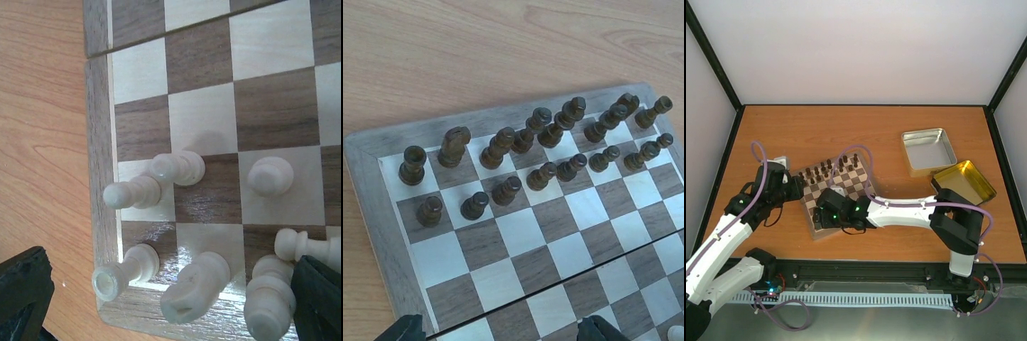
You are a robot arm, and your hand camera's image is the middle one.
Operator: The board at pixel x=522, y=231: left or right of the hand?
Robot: right
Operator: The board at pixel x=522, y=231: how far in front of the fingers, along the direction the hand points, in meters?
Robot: 0.152 meters
